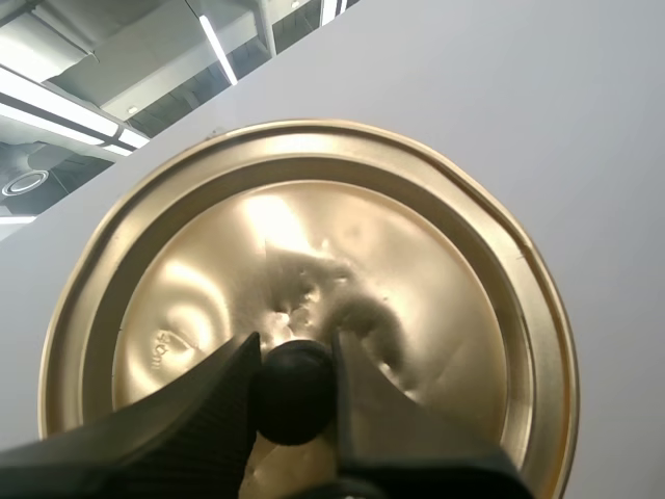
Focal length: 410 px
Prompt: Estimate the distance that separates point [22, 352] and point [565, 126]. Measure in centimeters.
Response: approx. 53.1cm

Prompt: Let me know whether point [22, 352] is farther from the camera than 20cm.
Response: yes

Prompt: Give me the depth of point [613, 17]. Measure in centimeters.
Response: approx. 40.1cm

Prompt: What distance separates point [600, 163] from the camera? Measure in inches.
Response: approx. 14.6in

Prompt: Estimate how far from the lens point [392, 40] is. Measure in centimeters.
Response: approx. 40.7cm

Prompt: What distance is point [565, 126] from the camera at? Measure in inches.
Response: approx. 14.9in

